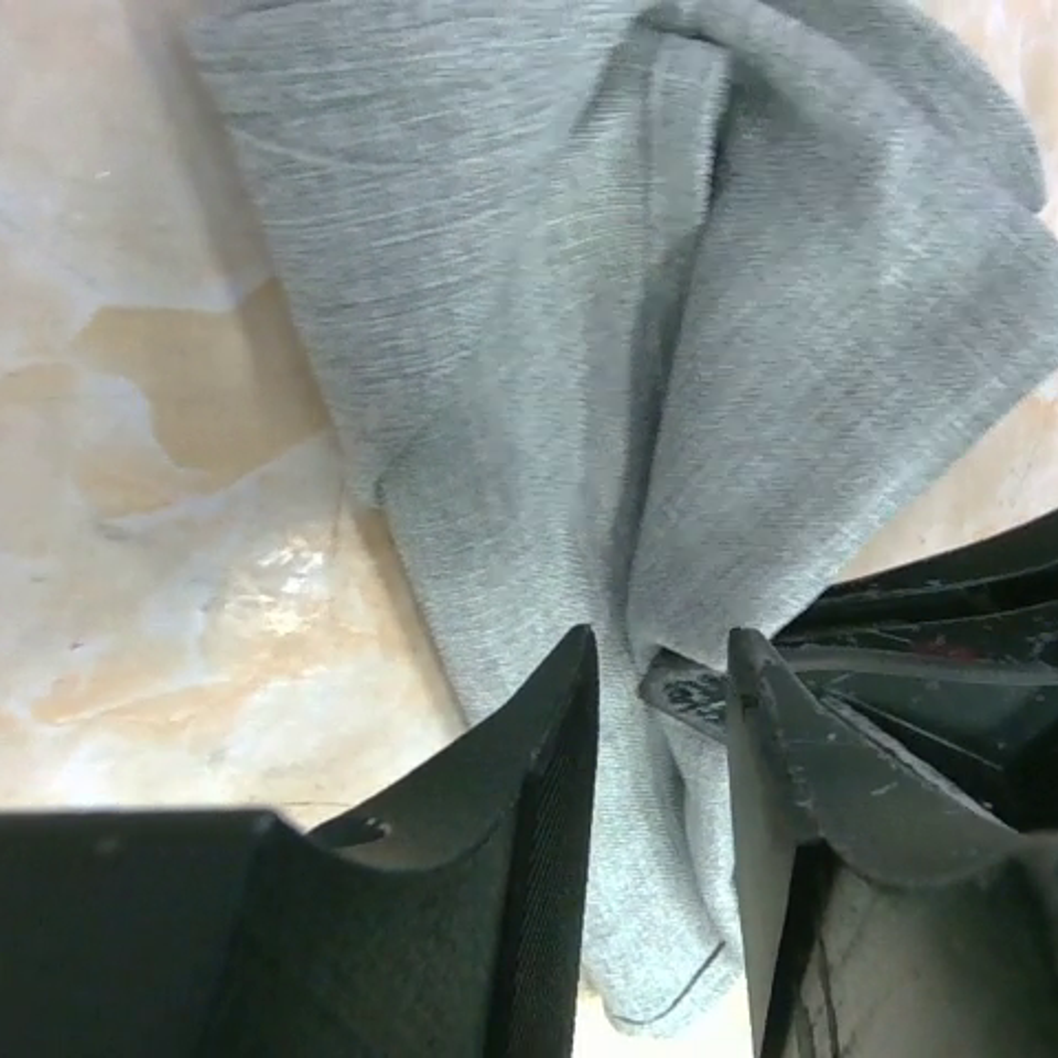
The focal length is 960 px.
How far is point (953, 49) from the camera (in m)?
0.152
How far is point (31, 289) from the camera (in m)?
0.119
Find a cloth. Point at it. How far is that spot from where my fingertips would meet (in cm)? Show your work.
Where the fingertips would meet: pixel (663, 653), depth ≈ 14.9 cm
Cloth: pixel (684, 285), depth ≈ 17.1 cm
Forward = object depth - fingertip depth = 17.1 - 14.9 = 2.2 cm
Right of the fingertips ≈ 0.4 cm
Down from the fingertips ≈ -6.3 cm
Distance = sqrt(forward^2 + right^2 + down^2) = sqrt(2.2^2 + 0.4^2 + (-6.3)^2) = 6.7 cm
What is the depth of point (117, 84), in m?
0.118
